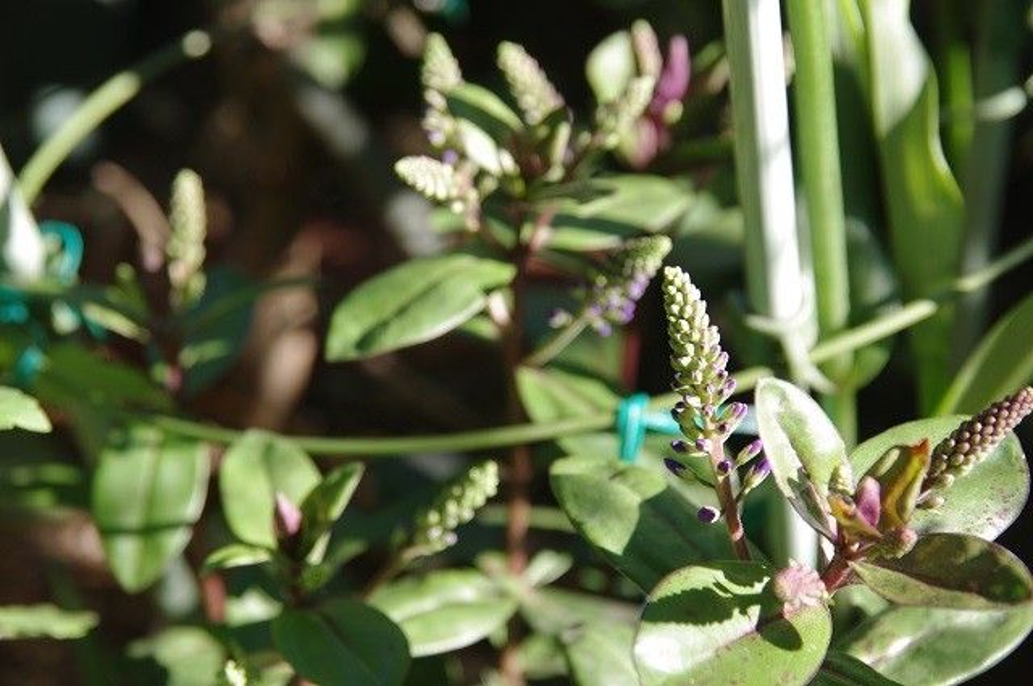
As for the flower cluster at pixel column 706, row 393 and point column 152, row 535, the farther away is point column 152, row 535.
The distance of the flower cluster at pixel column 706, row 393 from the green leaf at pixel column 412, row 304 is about 131 mm.
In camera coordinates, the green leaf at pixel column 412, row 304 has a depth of 600 mm.
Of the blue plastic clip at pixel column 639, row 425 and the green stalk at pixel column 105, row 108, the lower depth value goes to the blue plastic clip.
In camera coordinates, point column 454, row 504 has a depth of 564 mm.
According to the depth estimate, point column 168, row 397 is 669 mm from the camera.
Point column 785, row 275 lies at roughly 596 mm from the camera.
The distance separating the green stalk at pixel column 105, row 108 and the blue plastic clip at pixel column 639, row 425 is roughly 244 mm.
